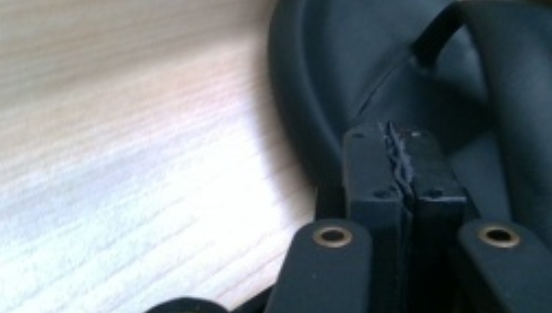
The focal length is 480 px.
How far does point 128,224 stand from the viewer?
14.4 centimetres

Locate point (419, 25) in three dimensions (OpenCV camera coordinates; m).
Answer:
(0.060, -0.055, 0.193)

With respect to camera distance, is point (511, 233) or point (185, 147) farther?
point (185, 147)

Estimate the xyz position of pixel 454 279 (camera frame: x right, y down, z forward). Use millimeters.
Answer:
(31, 21, 78)

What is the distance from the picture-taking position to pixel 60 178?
145 millimetres

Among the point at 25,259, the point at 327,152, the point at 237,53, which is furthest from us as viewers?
the point at 237,53

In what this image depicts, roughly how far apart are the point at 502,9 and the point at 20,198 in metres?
0.16

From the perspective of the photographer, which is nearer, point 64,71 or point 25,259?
point 25,259

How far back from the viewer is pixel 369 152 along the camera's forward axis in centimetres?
9.3

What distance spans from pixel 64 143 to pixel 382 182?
0.10 metres

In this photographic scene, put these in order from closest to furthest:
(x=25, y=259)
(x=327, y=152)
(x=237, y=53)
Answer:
(x=25, y=259) → (x=327, y=152) → (x=237, y=53)

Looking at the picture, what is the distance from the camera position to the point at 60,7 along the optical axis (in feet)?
0.56

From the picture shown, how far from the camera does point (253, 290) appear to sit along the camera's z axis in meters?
0.14

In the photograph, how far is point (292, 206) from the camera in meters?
0.16

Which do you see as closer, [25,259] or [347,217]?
[347,217]

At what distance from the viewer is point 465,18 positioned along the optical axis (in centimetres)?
15.5

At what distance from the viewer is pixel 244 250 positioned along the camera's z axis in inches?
5.90

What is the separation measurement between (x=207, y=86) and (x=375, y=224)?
0.353 feet

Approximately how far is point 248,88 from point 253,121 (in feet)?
0.04

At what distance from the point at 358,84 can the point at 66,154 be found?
0.10 meters

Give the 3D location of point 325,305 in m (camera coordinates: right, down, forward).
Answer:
(0.006, 0.019, 0.060)

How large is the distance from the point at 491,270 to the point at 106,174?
11.7 centimetres

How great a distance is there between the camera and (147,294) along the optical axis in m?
0.14
